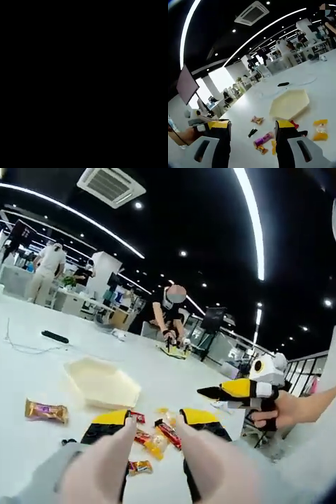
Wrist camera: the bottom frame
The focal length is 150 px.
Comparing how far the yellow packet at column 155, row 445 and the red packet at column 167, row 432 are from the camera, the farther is the red packet.
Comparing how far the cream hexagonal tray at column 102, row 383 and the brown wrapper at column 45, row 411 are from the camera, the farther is the cream hexagonal tray.
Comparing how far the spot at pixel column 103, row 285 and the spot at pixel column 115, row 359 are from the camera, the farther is the spot at pixel column 103, row 285.
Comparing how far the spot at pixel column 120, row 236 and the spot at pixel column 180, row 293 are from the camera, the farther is the spot at pixel column 120, row 236.
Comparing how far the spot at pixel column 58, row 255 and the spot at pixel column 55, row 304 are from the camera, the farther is the spot at pixel column 55, row 304.
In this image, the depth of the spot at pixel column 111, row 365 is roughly 17.5 in.
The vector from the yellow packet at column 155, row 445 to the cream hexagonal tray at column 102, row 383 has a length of 8.8 in.
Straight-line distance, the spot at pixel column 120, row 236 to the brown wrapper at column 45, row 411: 161.4 in.
